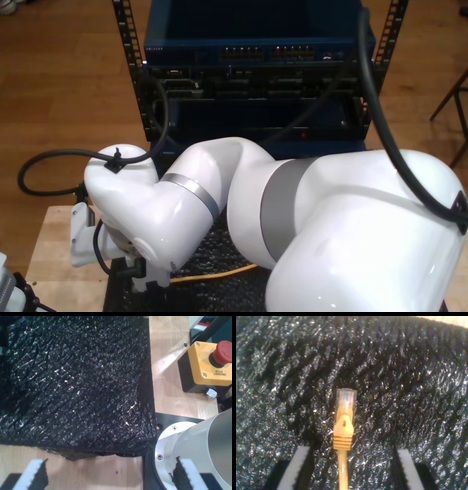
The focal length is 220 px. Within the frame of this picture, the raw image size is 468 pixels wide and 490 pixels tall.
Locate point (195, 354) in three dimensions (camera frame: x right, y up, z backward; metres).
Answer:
(0.130, 0.083, -0.368)

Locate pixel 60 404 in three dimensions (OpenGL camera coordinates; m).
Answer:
(-0.058, 0.001, -0.229)

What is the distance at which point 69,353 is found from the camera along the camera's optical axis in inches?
10.23

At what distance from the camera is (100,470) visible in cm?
31.4

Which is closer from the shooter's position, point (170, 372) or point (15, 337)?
point (15, 337)

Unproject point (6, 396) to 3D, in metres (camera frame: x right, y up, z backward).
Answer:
(-0.109, 0.008, -0.221)

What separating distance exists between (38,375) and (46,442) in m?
0.07

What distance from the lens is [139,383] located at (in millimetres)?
274

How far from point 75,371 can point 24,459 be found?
140 mm

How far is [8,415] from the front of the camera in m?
0.22

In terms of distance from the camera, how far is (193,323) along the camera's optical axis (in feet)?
1.47

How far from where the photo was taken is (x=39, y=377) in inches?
9.28

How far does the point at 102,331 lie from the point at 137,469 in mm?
201

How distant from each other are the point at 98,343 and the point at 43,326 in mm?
69

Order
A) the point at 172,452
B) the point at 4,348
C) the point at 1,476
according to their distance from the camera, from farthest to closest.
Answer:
the point at 172,452 > the point at 1,476 > the point at 4,348

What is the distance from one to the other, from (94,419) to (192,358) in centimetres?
22.8

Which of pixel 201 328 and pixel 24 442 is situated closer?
pixel 24 442

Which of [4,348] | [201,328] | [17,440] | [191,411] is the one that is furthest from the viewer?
[201,328]

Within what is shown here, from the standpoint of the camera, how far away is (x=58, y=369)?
24.6 cm

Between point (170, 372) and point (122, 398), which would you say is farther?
point (170, 372)

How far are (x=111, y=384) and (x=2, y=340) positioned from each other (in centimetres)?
12.9

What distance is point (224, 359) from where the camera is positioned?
340 mm

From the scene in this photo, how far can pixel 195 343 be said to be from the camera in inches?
14.62
